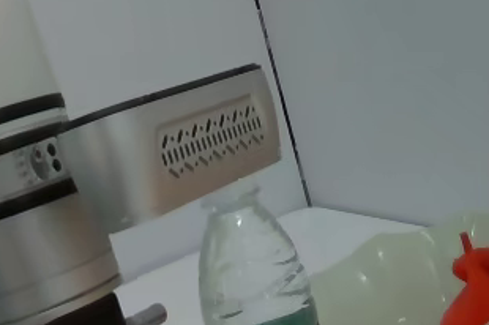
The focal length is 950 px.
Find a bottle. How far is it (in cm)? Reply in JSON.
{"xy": [259, 311], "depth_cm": 50.4}
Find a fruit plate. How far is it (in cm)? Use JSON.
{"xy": [382, 298], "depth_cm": 67.0}
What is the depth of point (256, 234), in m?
0.51
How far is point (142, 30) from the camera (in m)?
1.00
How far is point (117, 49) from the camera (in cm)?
99.0
